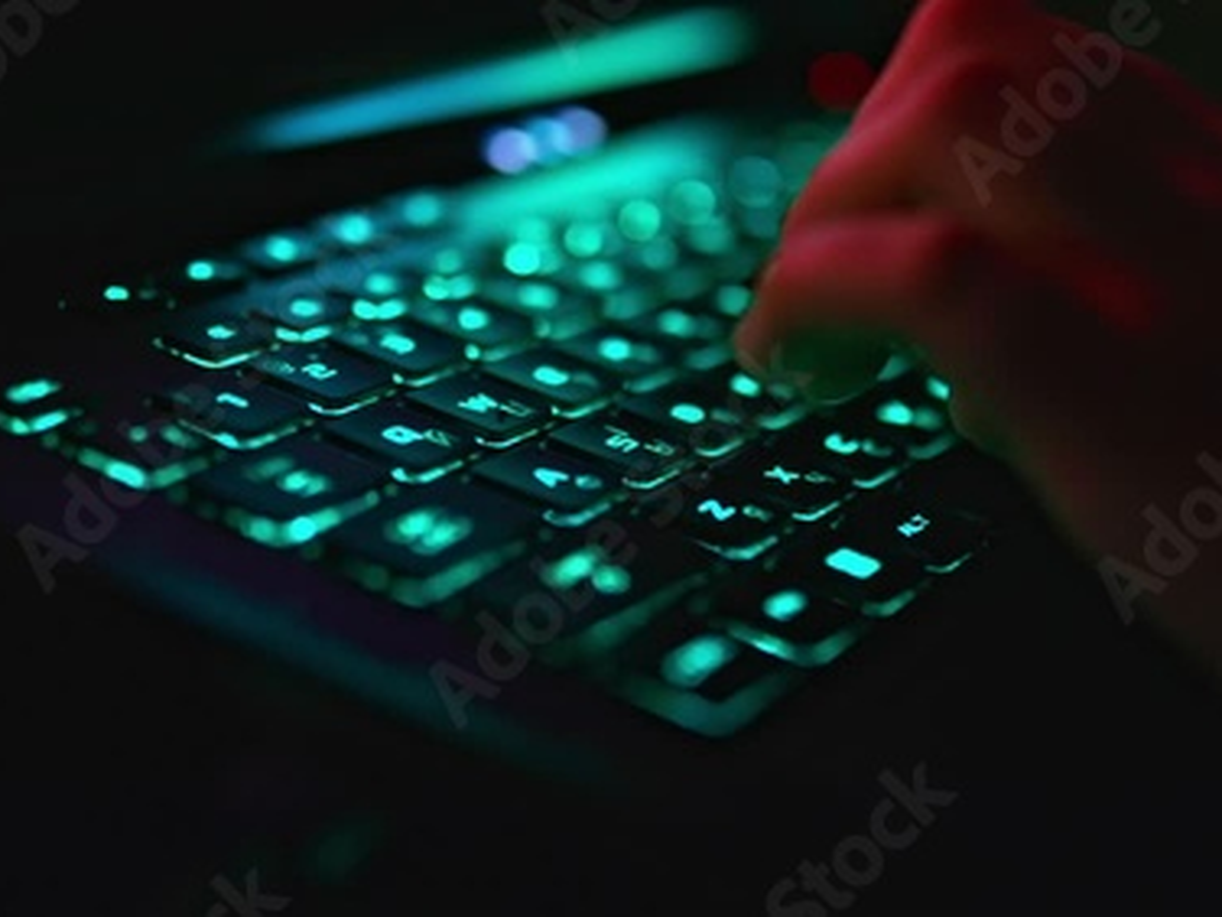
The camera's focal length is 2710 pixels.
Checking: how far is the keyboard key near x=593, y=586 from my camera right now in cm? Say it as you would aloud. thirty-two centimetres
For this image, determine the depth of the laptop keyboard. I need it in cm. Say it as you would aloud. thirty-seven centimetres
